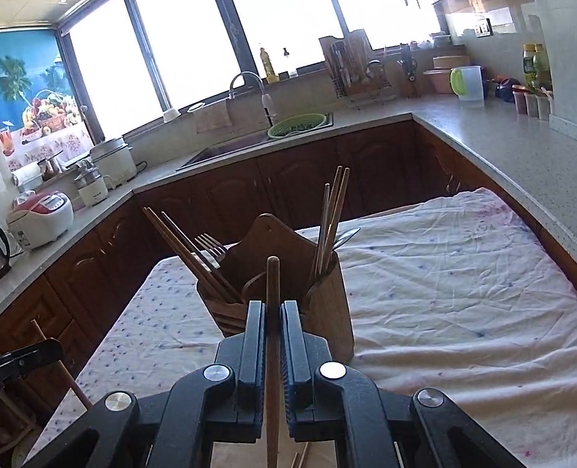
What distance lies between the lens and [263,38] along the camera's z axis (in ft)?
5.642

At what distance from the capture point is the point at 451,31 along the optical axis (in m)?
1.478

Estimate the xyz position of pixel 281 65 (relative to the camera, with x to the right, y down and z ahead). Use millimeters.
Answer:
(-30, -989, 1692)

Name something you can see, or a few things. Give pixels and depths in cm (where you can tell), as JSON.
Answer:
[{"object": "kitchen counter", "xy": [537, 162], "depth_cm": 49.9}, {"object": "fork", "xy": [210, 246]}]

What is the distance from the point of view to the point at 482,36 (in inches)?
45.40

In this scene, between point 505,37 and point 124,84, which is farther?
point 124,84

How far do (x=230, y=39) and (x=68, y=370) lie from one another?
78.88 inches

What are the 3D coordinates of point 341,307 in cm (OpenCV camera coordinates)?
(5.4, 7.5, 31.7)

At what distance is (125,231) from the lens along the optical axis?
4.716 feet

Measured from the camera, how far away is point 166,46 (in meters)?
1.803

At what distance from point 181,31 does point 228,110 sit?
712 mm

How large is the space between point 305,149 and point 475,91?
74.9cm

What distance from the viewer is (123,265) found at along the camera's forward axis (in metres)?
1.376

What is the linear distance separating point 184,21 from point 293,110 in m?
1.010

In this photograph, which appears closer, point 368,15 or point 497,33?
point 497,33

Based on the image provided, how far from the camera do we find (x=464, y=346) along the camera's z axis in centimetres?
30.3

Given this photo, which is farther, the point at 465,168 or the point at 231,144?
the point at 231,144

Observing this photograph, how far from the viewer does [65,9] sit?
60.42 inches
